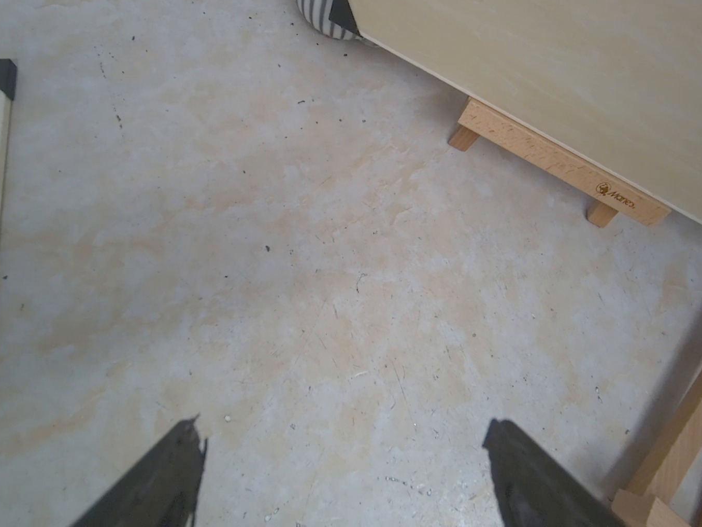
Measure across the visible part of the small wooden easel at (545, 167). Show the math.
True size ≈ 18.0 cm
Edge pixels: (459, 120), (649, 224)
Apparent size = √((649 − 459)² + (224 − 120)²) = 217 px
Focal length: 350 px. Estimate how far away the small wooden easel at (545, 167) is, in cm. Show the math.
Depth = focal length × true size / apparent size = 350 × 18.0 / 217 = 29.0 cm
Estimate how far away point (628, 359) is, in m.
0.301
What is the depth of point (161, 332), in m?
0.242
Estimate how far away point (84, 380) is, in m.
0.225
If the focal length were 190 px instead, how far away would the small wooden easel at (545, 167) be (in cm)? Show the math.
Depth = focal length × true size / apparent size = 190 × 18.0 / 217 = 15.8 cm
